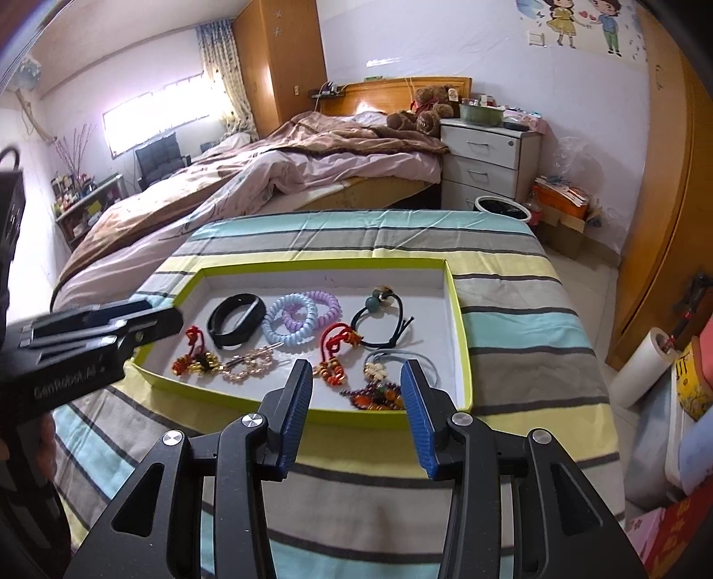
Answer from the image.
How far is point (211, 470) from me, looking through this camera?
It's roughly 6.1 centimeters from the lens.
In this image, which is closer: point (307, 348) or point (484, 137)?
Should be point (307, 348).
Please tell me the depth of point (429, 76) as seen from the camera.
About 123.0 centimeters.
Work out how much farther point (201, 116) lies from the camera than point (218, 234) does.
160.3 centimeters, approximately.
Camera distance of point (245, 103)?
Its depth is about 210.8 centimeters.
